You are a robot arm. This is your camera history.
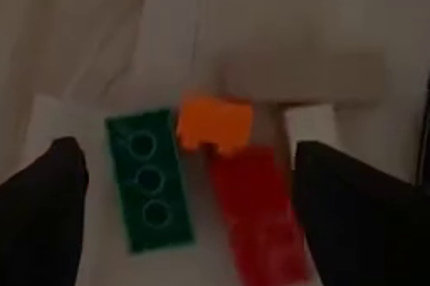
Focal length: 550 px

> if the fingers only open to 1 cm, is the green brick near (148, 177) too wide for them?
yes
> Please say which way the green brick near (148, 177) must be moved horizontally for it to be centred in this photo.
right
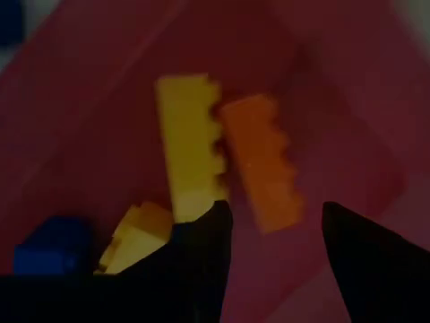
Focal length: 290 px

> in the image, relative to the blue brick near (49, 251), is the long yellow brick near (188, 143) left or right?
right
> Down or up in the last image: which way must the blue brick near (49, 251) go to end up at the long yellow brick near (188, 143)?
up
